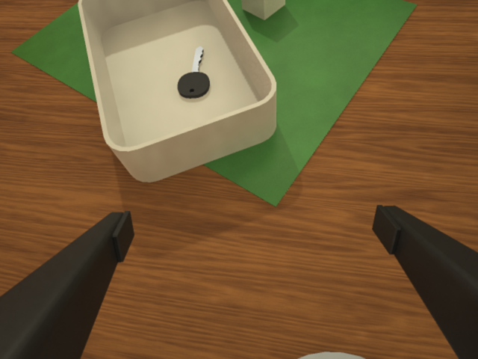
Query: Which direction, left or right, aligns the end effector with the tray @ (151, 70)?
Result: Left, no doubt.
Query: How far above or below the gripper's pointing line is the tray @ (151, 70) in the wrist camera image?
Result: Approximately 3.6 centimetres up.
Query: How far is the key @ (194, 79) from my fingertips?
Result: The gap is 16.4 centimetres.
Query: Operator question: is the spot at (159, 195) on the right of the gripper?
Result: No
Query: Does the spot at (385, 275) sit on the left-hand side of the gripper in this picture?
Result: No
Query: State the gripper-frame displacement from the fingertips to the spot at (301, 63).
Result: 5.1 centimetres right, 4.3 centimetres up and 16.6 centimetres forward from the fingertips.
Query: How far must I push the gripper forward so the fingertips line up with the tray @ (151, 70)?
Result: 17.8 centimetres from the fingertips.
